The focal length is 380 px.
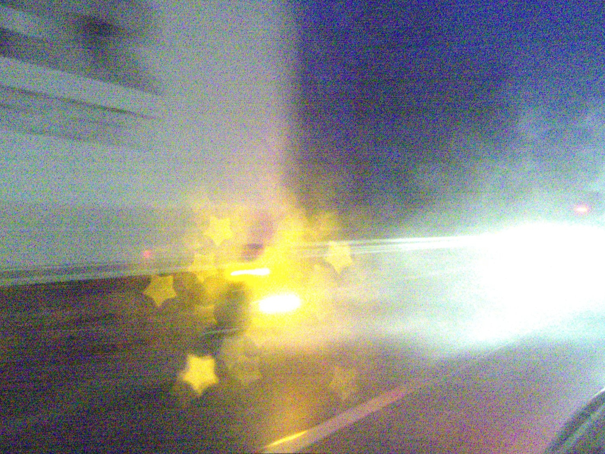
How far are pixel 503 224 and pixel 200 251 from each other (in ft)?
182

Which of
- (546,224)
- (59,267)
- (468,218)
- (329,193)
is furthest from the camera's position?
(546,224)

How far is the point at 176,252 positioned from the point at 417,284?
7.21 metres

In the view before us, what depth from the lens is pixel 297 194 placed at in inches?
1602

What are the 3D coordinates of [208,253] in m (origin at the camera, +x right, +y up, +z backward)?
(-0.87, -0.24, -3.43)

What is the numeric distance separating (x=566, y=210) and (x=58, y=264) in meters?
89.9

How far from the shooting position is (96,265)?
2.76m

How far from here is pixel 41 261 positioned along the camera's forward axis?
98.9 inches

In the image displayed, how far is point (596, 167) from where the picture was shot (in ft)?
239

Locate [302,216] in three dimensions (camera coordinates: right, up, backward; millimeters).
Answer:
(-27, 494, -18947)

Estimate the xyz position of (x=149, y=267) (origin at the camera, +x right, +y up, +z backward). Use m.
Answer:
(-1.25, -0.32, -3.02)

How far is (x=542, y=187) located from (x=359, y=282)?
78094 mm

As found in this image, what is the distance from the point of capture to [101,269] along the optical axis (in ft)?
9.07

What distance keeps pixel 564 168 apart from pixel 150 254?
296ft

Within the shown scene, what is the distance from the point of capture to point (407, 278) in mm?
10192

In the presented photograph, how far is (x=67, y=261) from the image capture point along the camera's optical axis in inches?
103

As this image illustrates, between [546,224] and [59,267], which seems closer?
[59,267]

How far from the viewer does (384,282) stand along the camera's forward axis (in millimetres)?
9305

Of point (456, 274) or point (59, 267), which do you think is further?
point (456, 274)

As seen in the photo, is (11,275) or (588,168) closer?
(11,275)

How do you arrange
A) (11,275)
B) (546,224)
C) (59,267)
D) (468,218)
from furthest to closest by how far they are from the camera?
(546,224) → (468,218) → (59,267) → (11,275)

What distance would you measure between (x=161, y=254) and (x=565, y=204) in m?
87.9

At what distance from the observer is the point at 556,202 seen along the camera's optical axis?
76.4m
